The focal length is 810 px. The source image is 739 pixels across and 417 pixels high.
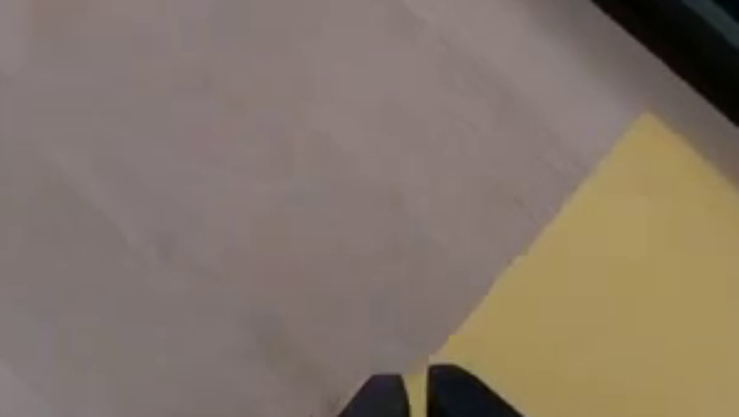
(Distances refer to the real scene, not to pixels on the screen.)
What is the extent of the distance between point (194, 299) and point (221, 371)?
1.7cm

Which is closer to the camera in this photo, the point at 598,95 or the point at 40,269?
the point at 40,269

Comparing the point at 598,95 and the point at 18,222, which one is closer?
the point at 18,222

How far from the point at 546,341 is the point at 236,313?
7.2cm

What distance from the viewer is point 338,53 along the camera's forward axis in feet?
0.673

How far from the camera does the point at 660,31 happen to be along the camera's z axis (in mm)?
224

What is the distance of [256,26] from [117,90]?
38 mm

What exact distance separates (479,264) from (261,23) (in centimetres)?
8.0

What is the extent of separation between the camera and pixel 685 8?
8.47 inches

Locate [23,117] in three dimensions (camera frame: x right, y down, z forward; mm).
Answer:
(-79, -20, 181)

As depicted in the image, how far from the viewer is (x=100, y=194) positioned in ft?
0.585

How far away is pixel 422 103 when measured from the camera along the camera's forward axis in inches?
8.08

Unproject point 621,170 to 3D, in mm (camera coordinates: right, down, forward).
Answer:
(64, -9, 210)

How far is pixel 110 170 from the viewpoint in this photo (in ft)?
0.593

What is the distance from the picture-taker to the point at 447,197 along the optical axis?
19.7cm

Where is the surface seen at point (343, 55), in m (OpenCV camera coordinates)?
(-0.007, -0.038, 0.205)

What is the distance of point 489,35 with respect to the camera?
0.217m

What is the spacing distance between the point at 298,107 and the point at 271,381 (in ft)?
0.219

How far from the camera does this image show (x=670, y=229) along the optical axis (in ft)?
0.679

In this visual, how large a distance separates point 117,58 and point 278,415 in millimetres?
92
